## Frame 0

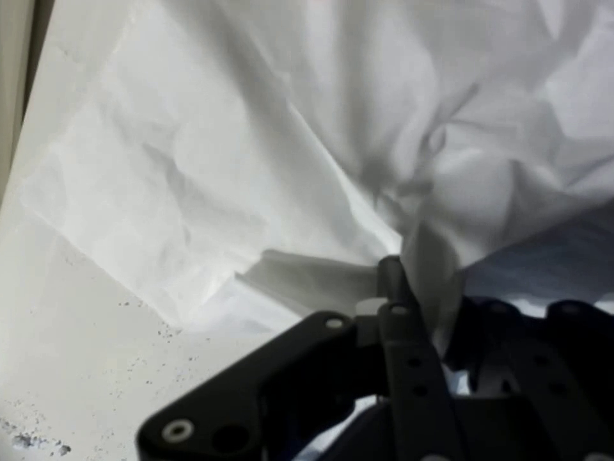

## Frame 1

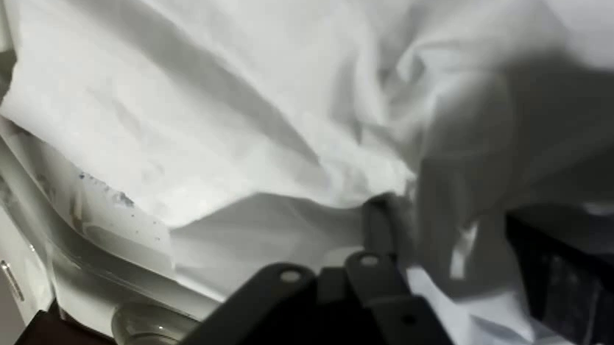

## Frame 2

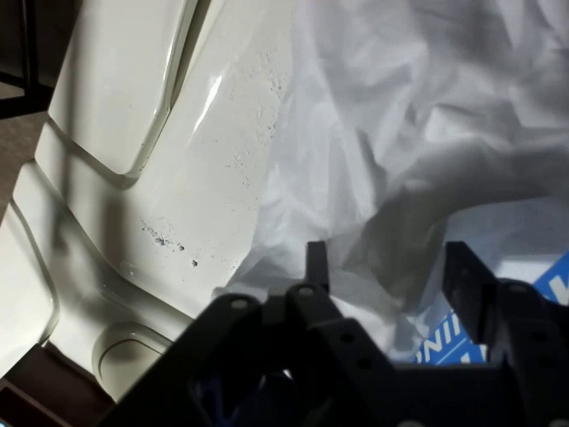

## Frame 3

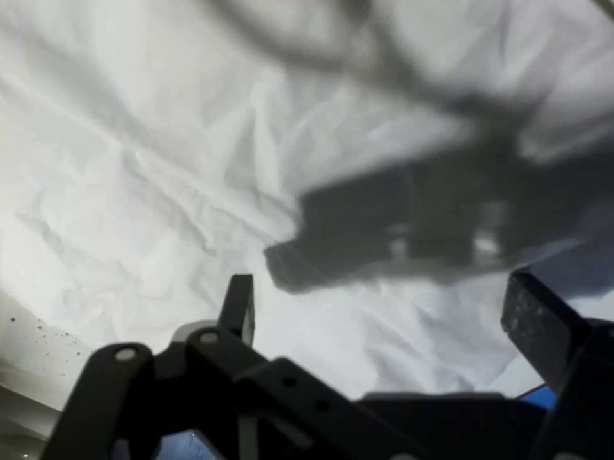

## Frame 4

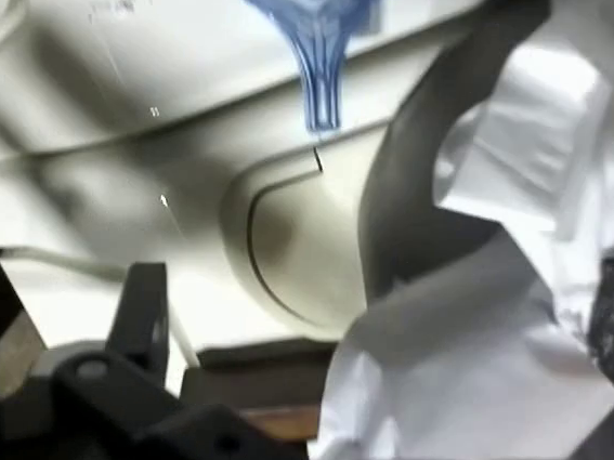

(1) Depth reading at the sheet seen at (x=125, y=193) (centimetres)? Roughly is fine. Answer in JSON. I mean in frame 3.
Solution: {"result_cm": 16}
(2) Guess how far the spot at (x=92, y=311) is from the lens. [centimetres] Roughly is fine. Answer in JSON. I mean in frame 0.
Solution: {"result_cm": 20}
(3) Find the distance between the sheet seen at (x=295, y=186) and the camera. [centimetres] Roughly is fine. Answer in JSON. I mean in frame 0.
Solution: {"result_cm": 15}
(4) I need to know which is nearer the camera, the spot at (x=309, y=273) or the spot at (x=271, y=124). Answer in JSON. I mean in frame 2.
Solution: {"result": "spot at (x=309, y=273)"}
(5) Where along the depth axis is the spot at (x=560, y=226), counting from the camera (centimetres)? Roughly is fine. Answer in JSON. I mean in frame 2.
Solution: {"result_cm": 15}
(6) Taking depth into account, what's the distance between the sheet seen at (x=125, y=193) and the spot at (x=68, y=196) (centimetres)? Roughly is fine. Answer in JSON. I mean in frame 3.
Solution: {"result_cm": 2}
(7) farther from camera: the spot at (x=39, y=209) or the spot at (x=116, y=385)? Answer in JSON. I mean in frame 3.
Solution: {"result": "spot at (x=39, y=209)"}
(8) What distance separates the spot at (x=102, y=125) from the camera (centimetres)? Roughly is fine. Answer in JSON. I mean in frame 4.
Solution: {"result_cm": 44}
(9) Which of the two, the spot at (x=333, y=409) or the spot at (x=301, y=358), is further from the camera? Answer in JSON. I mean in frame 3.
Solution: {"result": "spot at (x=301, y=358)"}
